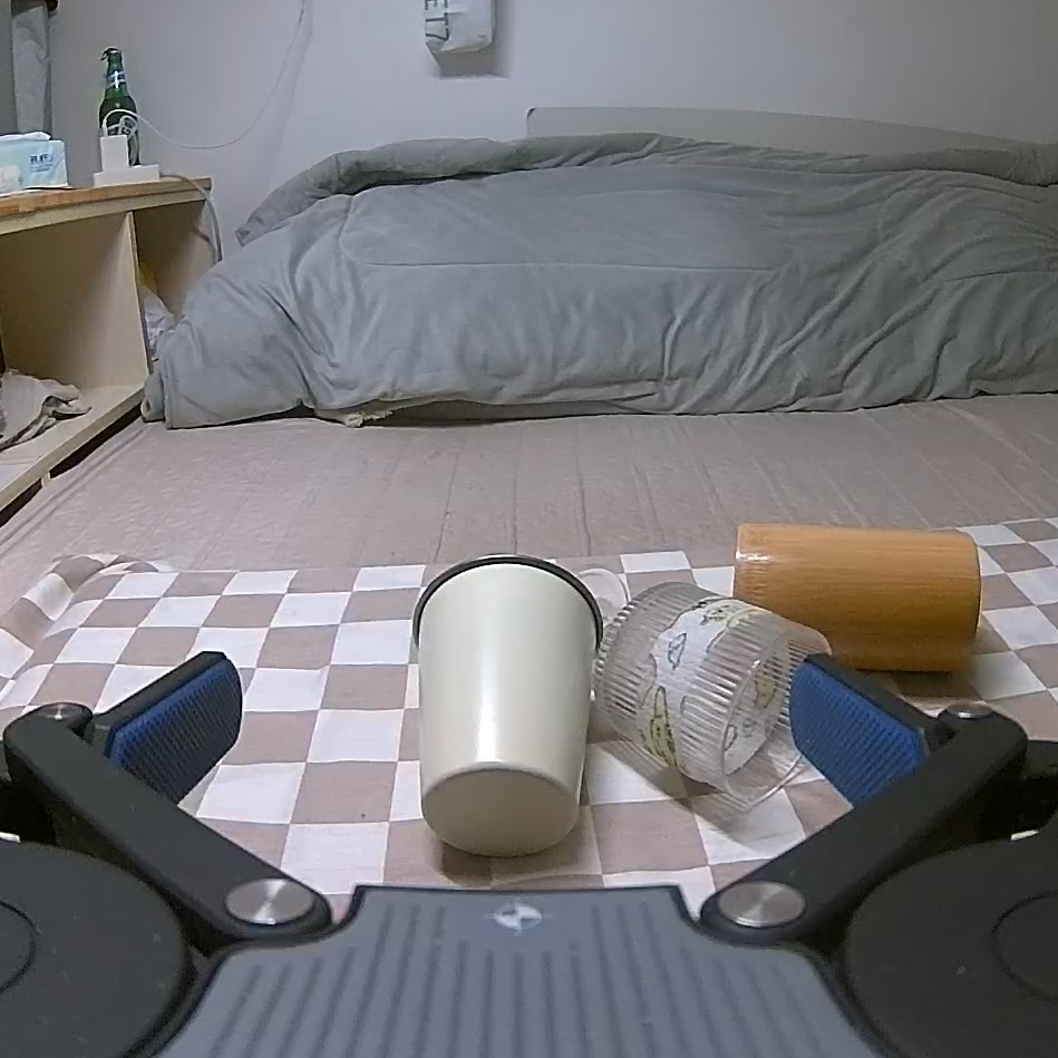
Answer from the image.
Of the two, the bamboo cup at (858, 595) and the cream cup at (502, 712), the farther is the bamboo cup.
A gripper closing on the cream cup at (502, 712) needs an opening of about 6.7cm.
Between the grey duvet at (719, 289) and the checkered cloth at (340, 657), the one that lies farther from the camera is the grey duvet.
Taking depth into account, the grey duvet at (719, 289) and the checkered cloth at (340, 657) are 81.9cm apart.
